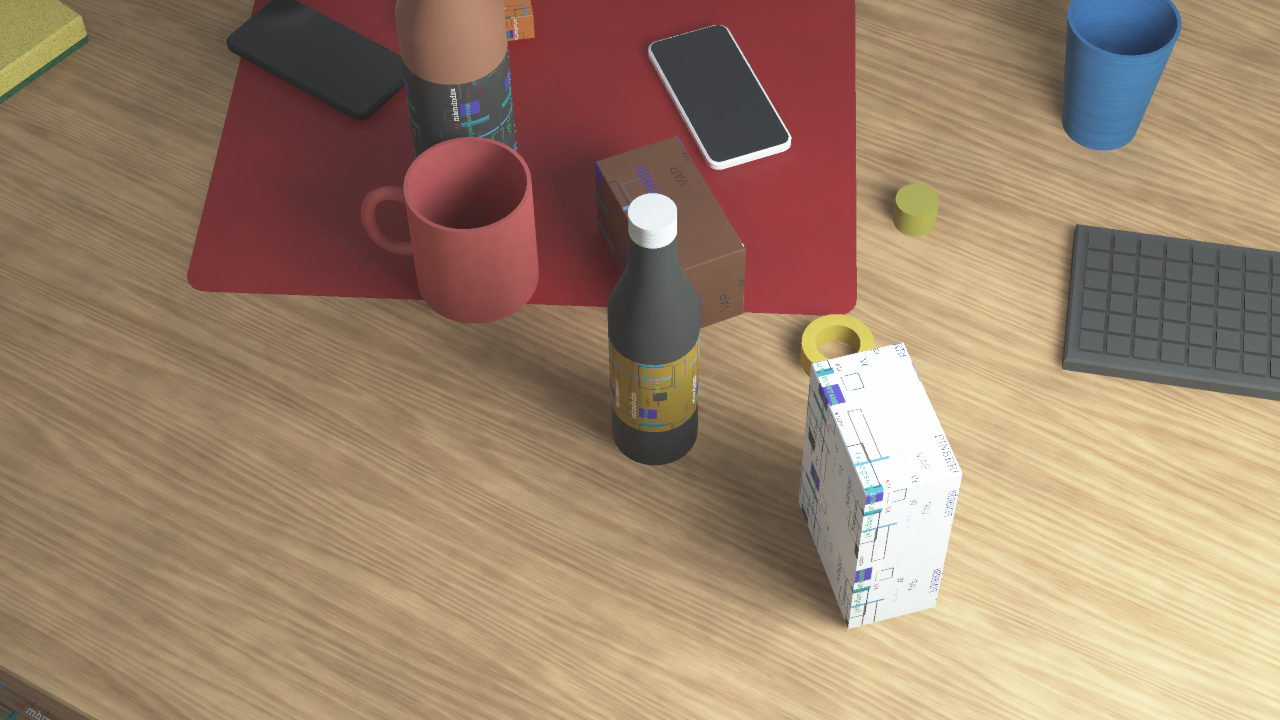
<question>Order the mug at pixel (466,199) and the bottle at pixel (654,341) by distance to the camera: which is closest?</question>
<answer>bottle</answer>
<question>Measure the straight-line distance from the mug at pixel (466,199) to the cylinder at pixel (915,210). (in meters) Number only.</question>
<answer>0.33</answer>
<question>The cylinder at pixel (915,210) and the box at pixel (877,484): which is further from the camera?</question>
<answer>cylinder</answer>
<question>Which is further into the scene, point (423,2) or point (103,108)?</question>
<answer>point (103,108)</answer>
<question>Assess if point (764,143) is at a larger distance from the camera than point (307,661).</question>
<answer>yes</answer>
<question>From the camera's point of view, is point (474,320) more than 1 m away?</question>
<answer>yes</answer>
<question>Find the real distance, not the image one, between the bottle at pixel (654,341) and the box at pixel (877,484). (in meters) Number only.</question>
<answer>0.18</answer>
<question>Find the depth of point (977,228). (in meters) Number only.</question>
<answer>1.55</answer>
